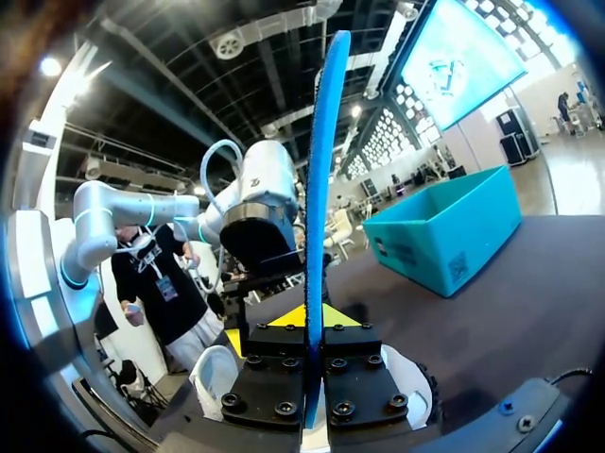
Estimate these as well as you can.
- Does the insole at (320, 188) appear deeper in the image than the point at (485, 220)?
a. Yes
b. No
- b
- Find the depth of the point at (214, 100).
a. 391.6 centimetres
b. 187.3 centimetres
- a
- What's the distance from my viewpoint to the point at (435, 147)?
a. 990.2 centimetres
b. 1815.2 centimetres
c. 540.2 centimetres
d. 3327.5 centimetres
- c
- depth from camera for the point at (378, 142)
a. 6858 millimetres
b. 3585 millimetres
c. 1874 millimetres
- a
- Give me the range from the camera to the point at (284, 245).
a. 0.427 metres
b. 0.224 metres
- b
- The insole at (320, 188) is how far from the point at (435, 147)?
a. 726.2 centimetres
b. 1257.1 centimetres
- a
